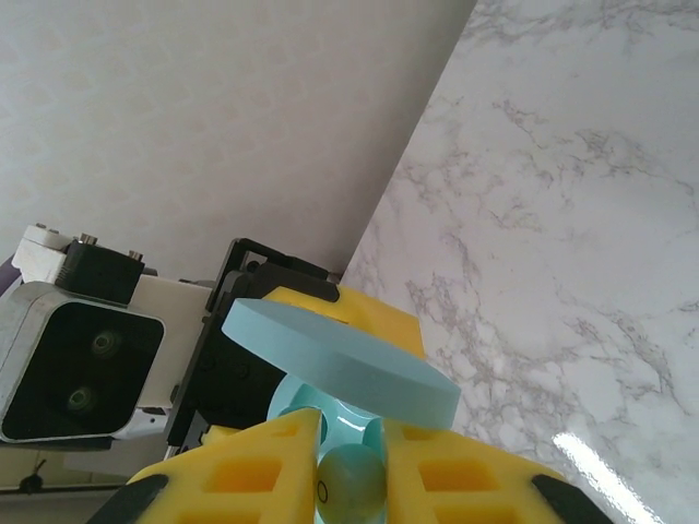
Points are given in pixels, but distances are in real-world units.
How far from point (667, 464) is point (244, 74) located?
63.5 centimetres

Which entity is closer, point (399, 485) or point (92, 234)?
point (399, 485)

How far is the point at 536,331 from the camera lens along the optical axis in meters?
0.425

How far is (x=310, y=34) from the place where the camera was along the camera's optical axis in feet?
2.020

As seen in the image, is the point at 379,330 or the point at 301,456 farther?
the point at 379,330

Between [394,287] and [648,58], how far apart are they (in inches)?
15.38

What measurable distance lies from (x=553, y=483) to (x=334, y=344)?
1.61 inches

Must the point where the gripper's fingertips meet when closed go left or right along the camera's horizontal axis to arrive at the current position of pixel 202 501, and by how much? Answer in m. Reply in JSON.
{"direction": "left", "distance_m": 0.020}

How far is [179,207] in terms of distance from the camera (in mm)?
660

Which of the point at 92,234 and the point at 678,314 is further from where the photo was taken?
the point at 92,234

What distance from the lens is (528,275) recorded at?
0.448 meters

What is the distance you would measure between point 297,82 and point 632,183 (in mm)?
465

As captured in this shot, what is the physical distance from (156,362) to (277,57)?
55.9 centimetres

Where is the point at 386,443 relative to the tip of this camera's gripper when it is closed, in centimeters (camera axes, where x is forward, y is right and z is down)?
(-1.8, 0.6, -0.4)

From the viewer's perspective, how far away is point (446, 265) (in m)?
0.555

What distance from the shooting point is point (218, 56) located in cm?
58.2

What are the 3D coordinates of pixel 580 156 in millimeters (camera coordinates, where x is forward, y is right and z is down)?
(427, 230, -109)

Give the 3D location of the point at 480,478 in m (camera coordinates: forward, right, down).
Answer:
(0.069, 0.021, 0.034)

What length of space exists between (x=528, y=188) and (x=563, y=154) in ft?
0.158

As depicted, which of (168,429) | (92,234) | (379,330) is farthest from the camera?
(92,234)

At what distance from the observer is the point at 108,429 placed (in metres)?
0.138

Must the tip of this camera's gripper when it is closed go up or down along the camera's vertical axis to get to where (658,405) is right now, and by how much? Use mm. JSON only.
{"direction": "down", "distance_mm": 72}

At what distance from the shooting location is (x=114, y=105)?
22.06 inches

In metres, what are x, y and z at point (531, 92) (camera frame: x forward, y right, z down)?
(0.498, 0.211, -0.202)

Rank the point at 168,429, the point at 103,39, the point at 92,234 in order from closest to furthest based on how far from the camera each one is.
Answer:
the point at 168,429 < the point at 103,39 < the point at 92,234

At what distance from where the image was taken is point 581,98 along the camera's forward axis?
17.34 inches

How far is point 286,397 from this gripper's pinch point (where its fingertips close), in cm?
3.7
